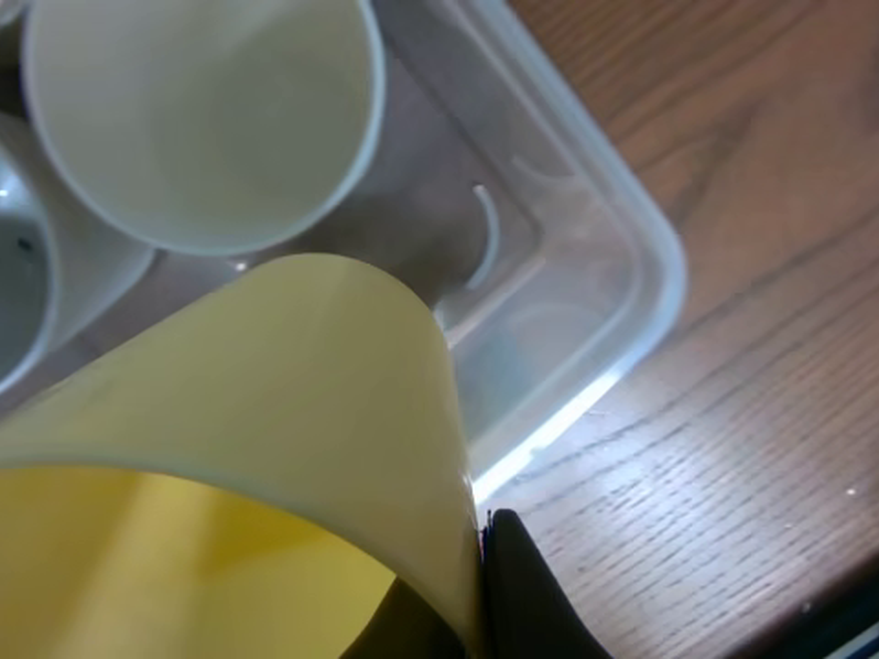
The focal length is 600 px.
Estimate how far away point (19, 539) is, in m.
0.094
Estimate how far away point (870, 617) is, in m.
0.260
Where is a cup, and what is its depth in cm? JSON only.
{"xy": [207, 101], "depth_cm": 14.4}
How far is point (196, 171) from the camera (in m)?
0.141
